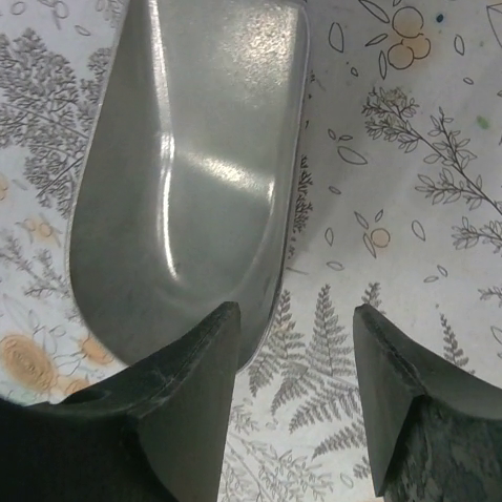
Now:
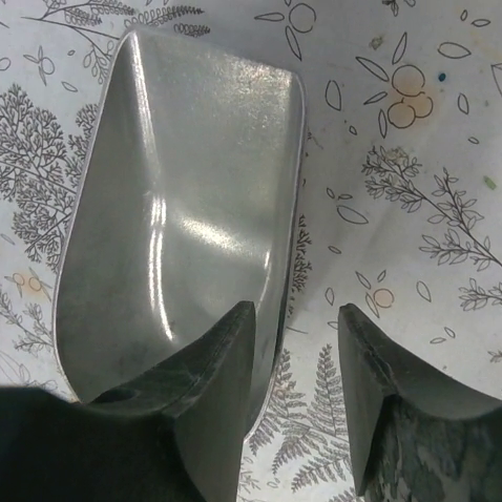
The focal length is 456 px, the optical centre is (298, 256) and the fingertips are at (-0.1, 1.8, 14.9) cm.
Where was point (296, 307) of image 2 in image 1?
[297, 247]
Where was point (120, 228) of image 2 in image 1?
[130, 168]
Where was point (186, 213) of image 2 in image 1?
[194, 154]
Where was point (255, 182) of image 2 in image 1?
[260, 123]
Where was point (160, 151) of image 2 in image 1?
[170, 90]
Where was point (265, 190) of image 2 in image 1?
[269, 131]
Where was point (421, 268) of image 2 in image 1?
[417, 207]
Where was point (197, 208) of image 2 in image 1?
[205, 149]
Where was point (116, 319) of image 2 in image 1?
[125, 256]
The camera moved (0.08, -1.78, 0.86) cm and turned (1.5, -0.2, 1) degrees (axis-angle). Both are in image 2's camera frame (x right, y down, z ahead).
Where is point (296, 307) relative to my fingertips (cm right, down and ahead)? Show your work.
In image 1: (297, 247)
Lens distortion: small
Corrected for the turn = (297, 247) rotated by (-1.5, 0.2, -1) degrees = (299, 259)
Parallax in y = 259 - 307 = -48 px
Pixels from centre = 259 - 256 = 3 px
Depth = (focal length × move down - pixels from centre × move ahead) / parallax = (456 × (-1.78) - 3 × 0.86) / (-48) = (-811.68 - 2.58) / (-48) = -814.26 / (-48) = 17.0 cm
Right of the camera = (x - centre x) × depth / focal length = (296 - 298) × 17.0 / 456 = -0.1 cm
Down from the camera = (y - centre y) × depth / focal length = (307 - 256) × 17.0 / 456 = 1.9 cm
Offset = (right, down, depth) - fingertips = (-0.1, 1.9, 17.0) - (-0.1, 1.8, 14.9) = (0.0, 0.1, 2.1) cm
If I closed now, would that point be between the fingertips? maybe
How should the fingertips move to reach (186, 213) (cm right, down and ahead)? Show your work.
In image 1: (194, 154)
Lens distortion: small
Corrected for the turn = (194, 154) rotated by (-1.5, 0.2, -1) degrees = (195, 168)
Parallax in y = 168 - 213 = -45 px
Pixels from centre = 168 - 256 = -88 px
Depth = (focal length × move down - pixels from centre × move ahead) / parallax = (456 × (-1.78) - (-88) × 0.86) / (-45) = (-811.68 - (-75.68)) / (-45) = -736 / (-45) = 16.4 cm
Right of the camera = (x - centre x) × depth / focal length = (186 - 298) × 16.4 / 456 = -4.0 cm
Down from the camera = (y - centre y) × depth / focal length = (213 - 256) × 16.4 / 456 = -1.5 cm
Offset = (right, down, depth) - fingertips = (-4.0, -1.5, 16.4) - (-0.1, 1.8, 14.9) = (-3.9, -3.3, 1.5) cm
If I closed now, would that point be between the fingertips? no
